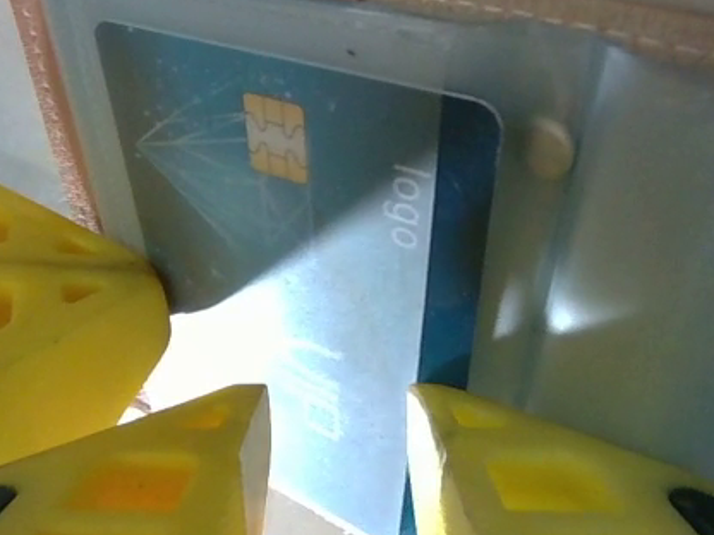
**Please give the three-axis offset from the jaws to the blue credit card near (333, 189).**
To get to the blue credit card near (333, 189): 0.001 m left, 0.035 m up and 0.001 m forward.

